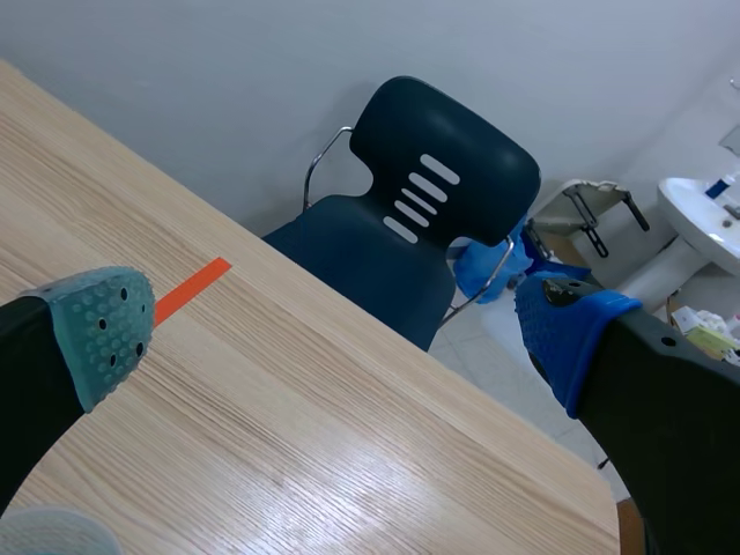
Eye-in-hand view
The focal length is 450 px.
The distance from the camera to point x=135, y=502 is 0.32 meters.
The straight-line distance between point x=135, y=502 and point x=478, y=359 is 1.69 meters.
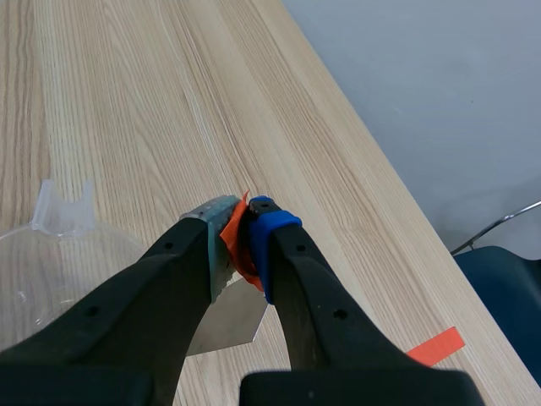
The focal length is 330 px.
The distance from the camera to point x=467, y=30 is 0.63 meters.
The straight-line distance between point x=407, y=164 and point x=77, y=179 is 0.83 meters.
